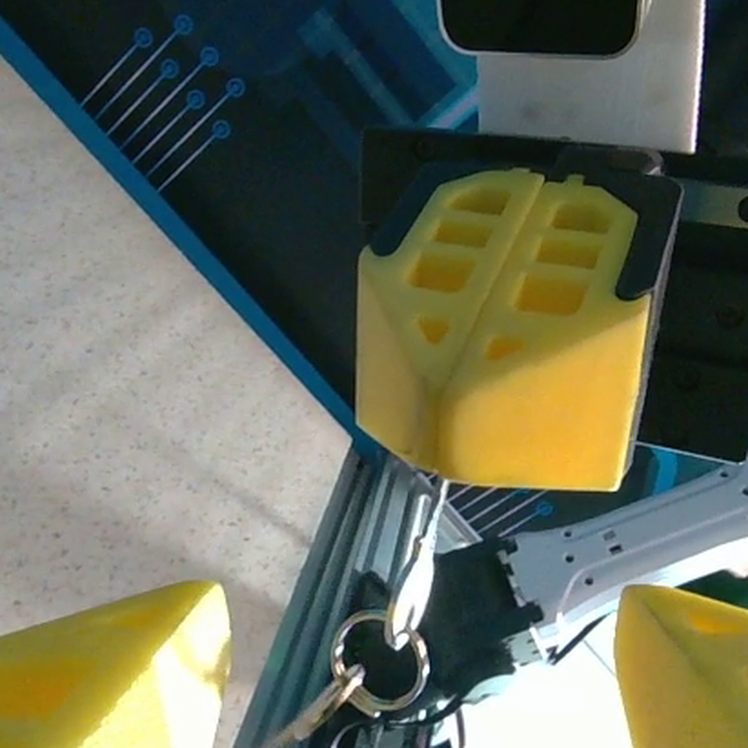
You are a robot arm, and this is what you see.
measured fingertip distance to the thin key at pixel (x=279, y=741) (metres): 0.379
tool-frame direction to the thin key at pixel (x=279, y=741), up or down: down
